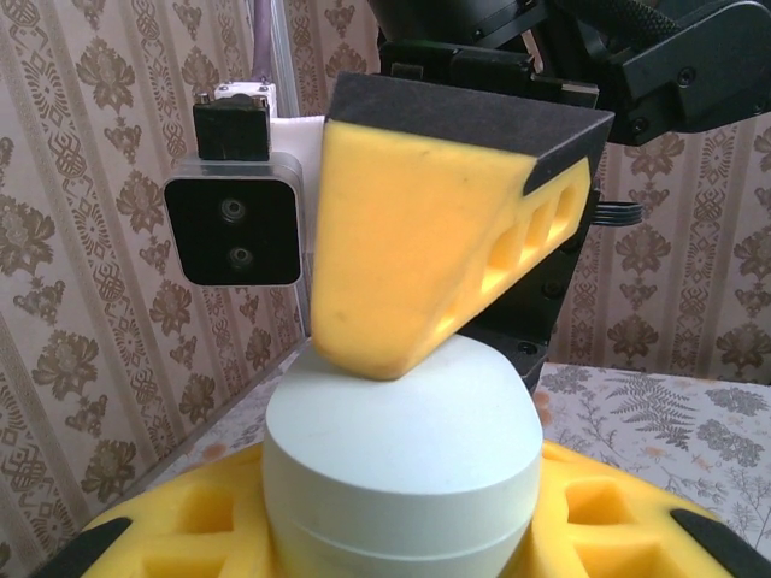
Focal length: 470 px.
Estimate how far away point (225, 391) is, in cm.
69.8
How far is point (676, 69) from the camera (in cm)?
16.0
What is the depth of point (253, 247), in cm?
15.4
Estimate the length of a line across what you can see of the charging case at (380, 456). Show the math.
True size ~ 3.6 cm
Endpoints: (264, 456), (539, 456)
Size in the image = 539 - 264 = 275 px
